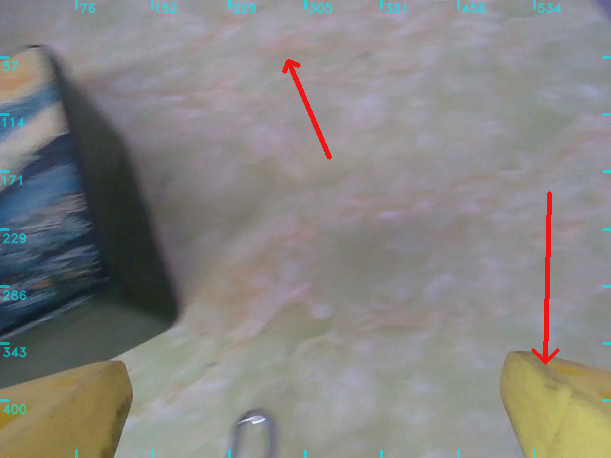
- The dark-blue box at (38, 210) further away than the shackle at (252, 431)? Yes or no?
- No.
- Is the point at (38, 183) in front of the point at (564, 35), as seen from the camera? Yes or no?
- Yes.
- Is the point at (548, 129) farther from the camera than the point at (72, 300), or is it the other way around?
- Between the point at (548, 129) and the point at (72, 300), the object deeper in the scene is the point at (548, 129).
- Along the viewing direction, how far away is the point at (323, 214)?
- From where the picture was taken, the point at (323, 214) is about 25.1 cm away.
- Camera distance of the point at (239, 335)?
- The distance between the camera and the point at (239, 335) comes out to 22.6 cm.
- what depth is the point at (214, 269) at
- As far as I can tell, the point at (214, 269) is 24.5 cm from the camera.
